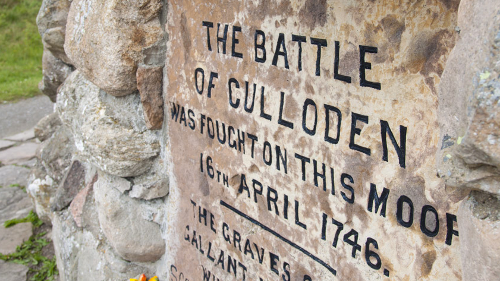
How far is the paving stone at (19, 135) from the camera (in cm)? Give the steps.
Edge pixels: (4, 139), (33, 129)
Actual size ~ 27.6 cm
Apparent size = sqrt((33 - 4)**2 + (139 - 129)**2) = 31 px
Focal length ~ 480 px
Depth = focal length * actual size / apparent size = 480 * 27.6 / 31 = 427.4 cm
